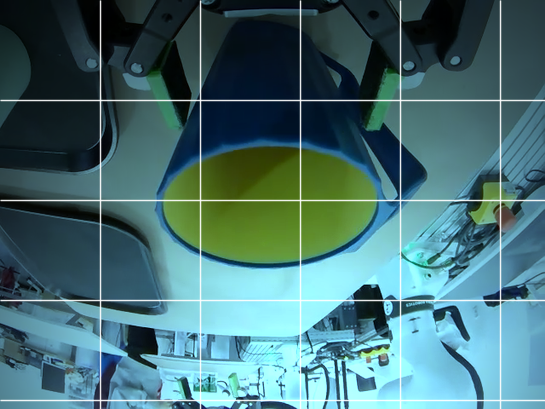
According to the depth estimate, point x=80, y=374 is three hundred nineteen centimetres from the camera.
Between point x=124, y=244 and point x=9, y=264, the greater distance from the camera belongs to point x=9, y=264.
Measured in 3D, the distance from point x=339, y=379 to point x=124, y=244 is two hundred thirty-five centimetres.
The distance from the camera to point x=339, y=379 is two hundred ten centimetres.
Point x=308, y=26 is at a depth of sixteen centimetres.
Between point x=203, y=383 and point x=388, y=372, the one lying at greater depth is point x=388, y=372.
